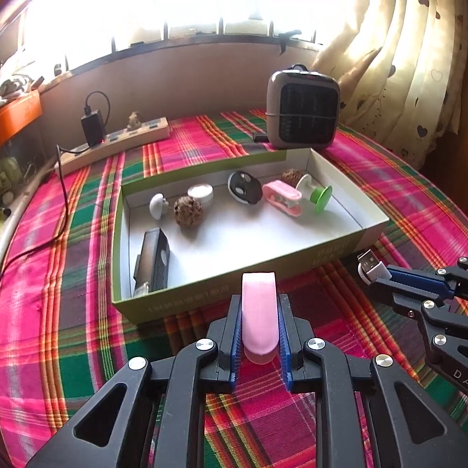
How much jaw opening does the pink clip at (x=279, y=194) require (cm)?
2.8 cm
